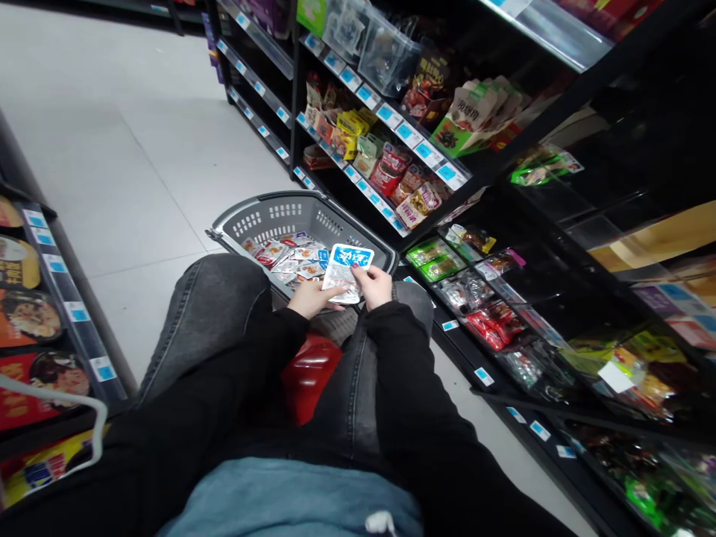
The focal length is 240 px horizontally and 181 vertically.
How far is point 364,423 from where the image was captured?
0.324m

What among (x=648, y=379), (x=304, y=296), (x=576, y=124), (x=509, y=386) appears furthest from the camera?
(x=509, y=386)

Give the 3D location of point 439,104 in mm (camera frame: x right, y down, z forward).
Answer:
(175, -466, 496)

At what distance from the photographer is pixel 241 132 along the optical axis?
1287 mm

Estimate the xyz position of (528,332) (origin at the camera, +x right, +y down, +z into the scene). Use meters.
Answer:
(0.676, 0.334, 0.897)

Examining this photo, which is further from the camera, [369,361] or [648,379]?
[648,379]

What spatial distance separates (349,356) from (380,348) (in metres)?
0.076

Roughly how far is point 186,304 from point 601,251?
2.442ft

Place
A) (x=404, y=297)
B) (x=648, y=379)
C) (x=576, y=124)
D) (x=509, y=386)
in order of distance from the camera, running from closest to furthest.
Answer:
(x=404, y=297), (x=576, y=124), (x=648, y=379), (x=509, y=386)

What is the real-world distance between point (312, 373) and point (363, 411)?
157mm

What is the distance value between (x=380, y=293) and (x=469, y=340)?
79.7cm

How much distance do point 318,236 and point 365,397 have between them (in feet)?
2.532

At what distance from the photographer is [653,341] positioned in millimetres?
551

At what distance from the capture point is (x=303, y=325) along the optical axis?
14.03 inches

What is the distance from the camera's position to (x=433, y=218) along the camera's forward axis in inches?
25.68

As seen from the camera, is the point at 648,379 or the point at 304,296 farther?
the point at 648,379

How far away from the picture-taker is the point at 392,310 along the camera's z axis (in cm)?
36.2

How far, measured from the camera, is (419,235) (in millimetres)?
752

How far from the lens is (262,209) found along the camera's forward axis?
75.8 cm

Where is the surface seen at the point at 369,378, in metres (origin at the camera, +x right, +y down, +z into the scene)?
(0.018, 0.215, 0.358)

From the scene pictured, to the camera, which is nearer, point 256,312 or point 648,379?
point 256,312

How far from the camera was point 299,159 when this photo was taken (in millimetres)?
1104

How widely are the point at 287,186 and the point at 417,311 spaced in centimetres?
115.7
